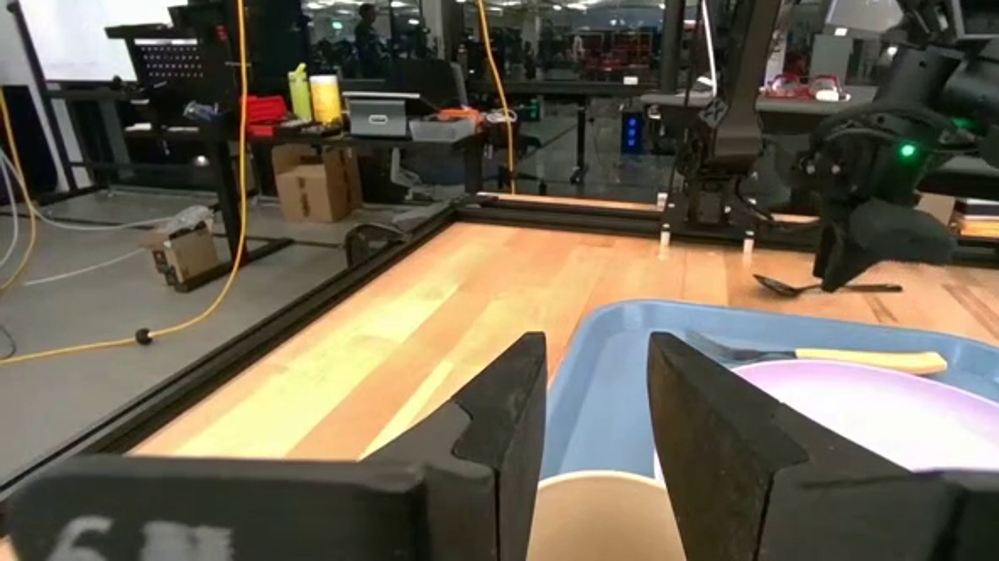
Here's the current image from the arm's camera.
Tool tip moves 10 cm along its heading. Still short of the tray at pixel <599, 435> afterwards?
Yes
What is the Euclidean distance from the gripper fingertips to the cup at pixel <602, 511> (cm)?
11 cm
Should the TCP slide left or right to align with the tray?
Right
Up or down, going by the wrist camera, to point the end effector at the tray?
Down
